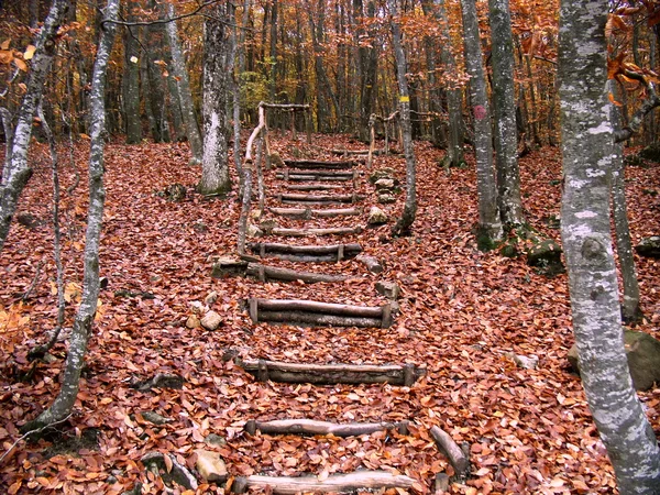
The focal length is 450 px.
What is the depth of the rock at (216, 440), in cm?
393.5
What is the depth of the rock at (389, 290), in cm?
673.4
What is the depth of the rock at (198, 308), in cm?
575.4
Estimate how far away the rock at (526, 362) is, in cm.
532.0
